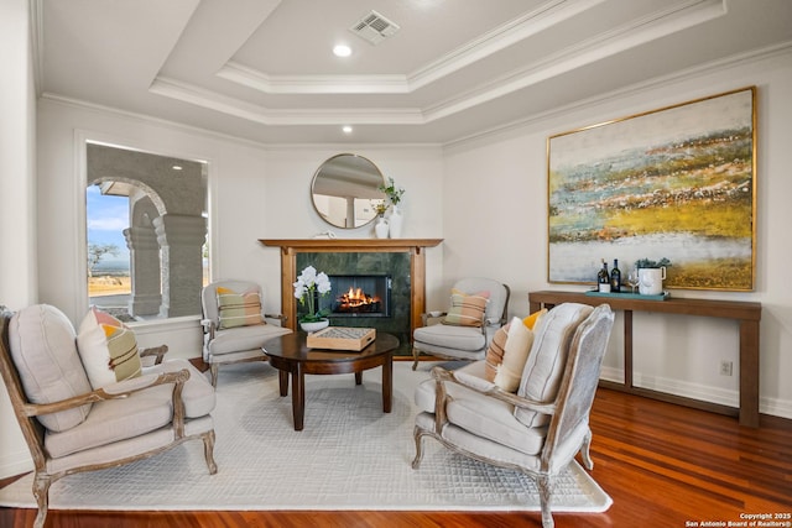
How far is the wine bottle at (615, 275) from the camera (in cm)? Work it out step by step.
Edges: (616, 258), (615, 292)
Real size ≈ 31.2 cm
Size in the image = √((616 - 615)² + (292 - 258)²) = 34 px
Focal length ≈ 380 px
Distance from the camera = focal length · real size / size in the image = 380 · 31.2 / 34 = 348.7 cm
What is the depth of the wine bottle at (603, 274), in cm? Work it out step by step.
Edges: (602, 260), (604, 293)
Real size ≈ 31.2 cm
Size in the image = √((604 - 602)² + (293 - 260)²) = 33 px
Distance from the camera = focal length · real size / size in the image = 380 · 31.2 / 33 = 359.3 cm
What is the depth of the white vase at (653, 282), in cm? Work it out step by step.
Edges: (651, 267), (651, 295)
Real size ≈ 24.3 cm
Size in the image = 295 - 267 = 28 px
Distance from the camera = focal length · real size / size in the image = 380 · 24.3 / 28 = 329.8 cm
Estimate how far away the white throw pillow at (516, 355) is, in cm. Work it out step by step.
Edges: (523, 320), (503, 391)
Real size ≈ 39.0 cm
Size in the image = √((523 - 503)² + (391 - 320)²) = 74 px
Distance from the camera = focal length · real size / size in the image = 380 · 39.0 / 74 = 200.3 cm
